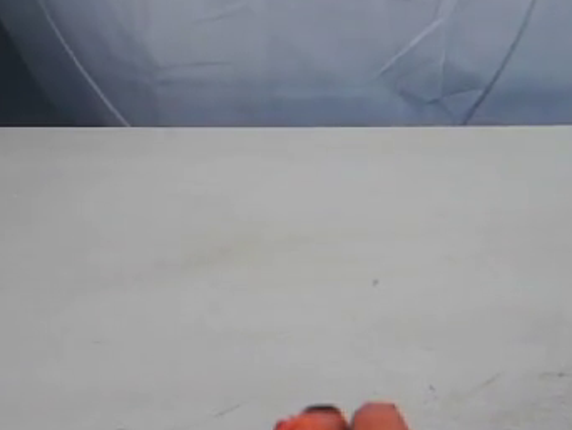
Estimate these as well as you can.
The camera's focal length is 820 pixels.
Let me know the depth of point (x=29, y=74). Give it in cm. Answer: It's about 75.9 centimetres away.
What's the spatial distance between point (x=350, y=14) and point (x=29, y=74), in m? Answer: Roughly 0.294 metres.
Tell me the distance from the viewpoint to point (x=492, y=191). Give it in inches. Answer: 22.5 inches.
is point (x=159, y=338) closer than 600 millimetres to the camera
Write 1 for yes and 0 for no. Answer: 1
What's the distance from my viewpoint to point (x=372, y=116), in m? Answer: Estimated at 0.721 metres.
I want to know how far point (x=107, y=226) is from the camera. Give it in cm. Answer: Somewhere near 52.7 centimetres.
